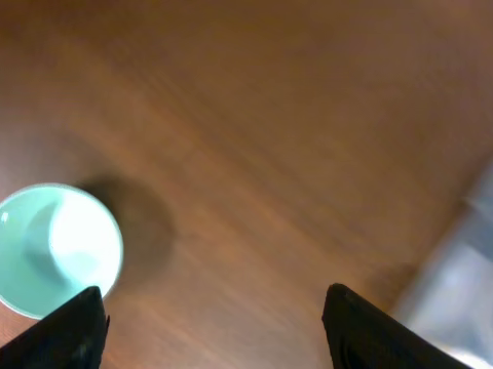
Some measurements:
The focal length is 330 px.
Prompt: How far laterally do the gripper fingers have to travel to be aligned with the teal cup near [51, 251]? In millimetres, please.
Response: 169 mm to the left or so.

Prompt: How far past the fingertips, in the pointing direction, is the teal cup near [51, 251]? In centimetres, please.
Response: 20.2 cm or so.

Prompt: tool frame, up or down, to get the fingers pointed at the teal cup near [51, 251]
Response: The gripper should go down.

